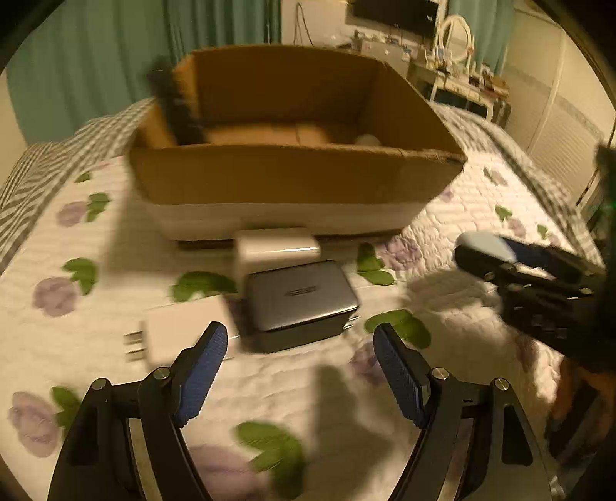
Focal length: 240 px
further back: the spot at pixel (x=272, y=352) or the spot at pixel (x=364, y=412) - The spot at pixel (x=272, y=352)
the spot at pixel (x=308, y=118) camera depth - 10.6 inches
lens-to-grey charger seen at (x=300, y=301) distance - 5.4 inches
